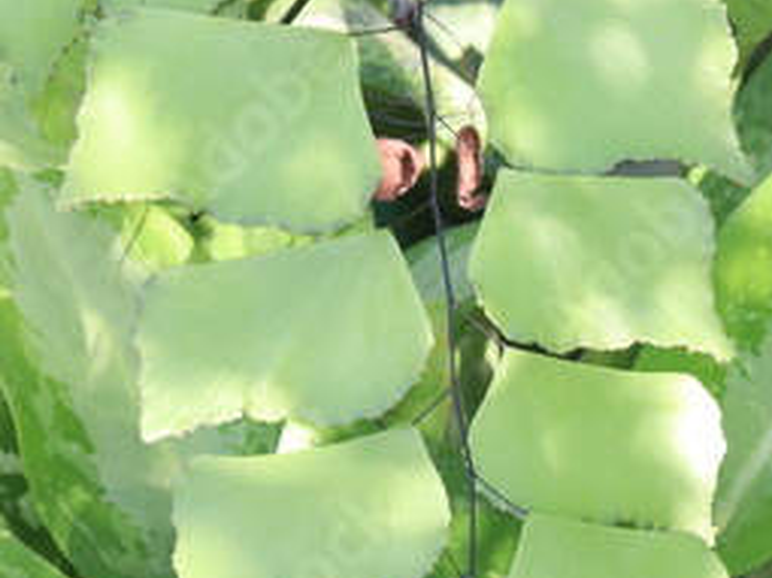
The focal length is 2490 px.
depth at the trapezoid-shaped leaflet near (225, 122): 423 mm.
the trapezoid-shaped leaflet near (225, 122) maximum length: 50 mm.
